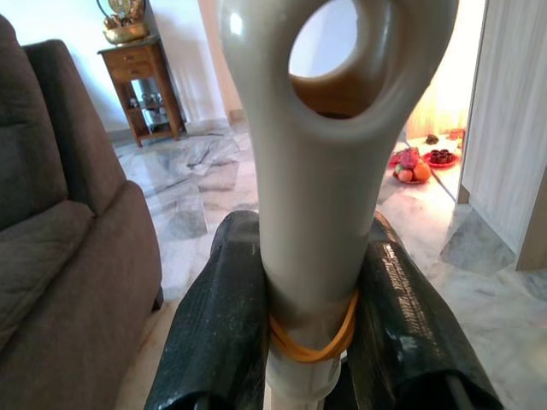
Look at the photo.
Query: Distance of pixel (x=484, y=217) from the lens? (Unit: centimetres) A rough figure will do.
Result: 127 centimetres
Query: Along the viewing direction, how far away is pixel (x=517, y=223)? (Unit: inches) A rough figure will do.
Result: 41 inches
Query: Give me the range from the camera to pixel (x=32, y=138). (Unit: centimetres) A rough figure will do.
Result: 76 centimetres
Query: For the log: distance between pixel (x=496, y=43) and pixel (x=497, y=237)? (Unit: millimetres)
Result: 624 millimetres
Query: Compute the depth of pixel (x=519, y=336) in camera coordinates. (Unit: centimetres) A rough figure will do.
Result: 89 centimetres
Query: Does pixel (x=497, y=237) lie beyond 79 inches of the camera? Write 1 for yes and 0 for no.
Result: 0
